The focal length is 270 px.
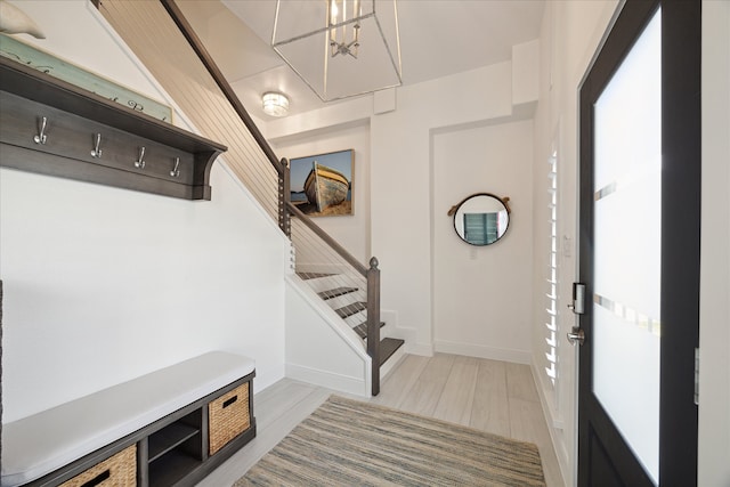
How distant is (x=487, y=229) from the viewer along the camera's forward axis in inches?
124

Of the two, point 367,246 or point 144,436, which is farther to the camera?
point 367,246

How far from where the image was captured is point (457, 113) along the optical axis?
314cm

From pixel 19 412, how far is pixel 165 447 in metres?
0.60

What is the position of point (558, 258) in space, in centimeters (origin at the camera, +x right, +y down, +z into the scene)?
(118, 9, 168)

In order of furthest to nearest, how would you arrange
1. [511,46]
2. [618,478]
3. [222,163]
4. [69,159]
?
[511,46] → [222,163] → [69,159] → [618,478]

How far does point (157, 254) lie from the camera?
1681mm

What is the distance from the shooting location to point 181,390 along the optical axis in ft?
4.66

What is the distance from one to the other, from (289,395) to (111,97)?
7.91 feet

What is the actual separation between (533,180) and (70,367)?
385 centimetres

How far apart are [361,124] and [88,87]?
2.88m

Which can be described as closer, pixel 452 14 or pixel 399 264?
pixel 452 14

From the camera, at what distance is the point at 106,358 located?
1437 millimetres

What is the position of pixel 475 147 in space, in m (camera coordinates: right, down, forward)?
(1.31, -1.14, 3.27)

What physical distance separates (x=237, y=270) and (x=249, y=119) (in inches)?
51.2

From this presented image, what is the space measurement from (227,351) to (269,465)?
84 cm

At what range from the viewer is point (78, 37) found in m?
1.42

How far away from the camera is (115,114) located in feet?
4.31

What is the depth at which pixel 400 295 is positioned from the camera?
11.1ft

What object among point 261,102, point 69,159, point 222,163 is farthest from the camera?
point 261,102

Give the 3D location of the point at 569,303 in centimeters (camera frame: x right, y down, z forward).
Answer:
(108, 32, 145)

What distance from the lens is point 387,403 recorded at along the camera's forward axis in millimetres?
2229

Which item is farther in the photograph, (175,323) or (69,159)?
(175,323)
